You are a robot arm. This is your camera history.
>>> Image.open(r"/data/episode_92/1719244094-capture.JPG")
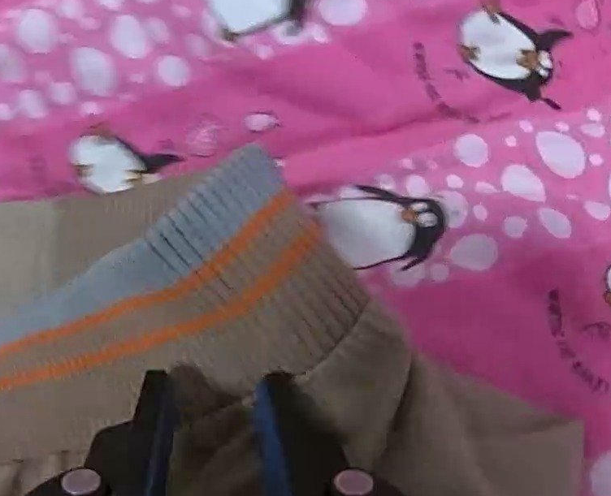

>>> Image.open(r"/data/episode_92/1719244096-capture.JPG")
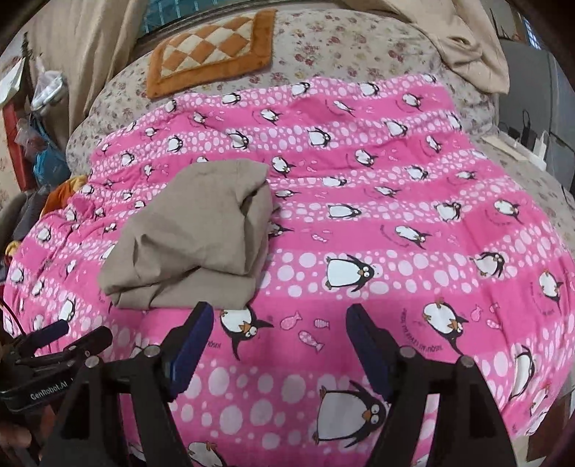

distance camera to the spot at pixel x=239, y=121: 19 in.
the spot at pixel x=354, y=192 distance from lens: 16 in.
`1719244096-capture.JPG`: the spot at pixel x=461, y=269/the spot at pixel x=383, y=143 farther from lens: The spot at pixel x=383, y=143.
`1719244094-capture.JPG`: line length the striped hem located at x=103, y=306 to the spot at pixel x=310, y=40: 5 in.
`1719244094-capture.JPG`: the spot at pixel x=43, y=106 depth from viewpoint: 8 in.
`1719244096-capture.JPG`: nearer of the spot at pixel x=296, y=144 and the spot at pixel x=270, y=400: The spot at pixel x=270, y=400.
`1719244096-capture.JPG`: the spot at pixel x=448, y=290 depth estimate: 7 in.
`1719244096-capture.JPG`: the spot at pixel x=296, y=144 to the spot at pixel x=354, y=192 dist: 7 in.
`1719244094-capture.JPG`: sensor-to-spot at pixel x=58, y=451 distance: 5 in.
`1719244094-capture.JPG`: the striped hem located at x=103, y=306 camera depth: 5 in.
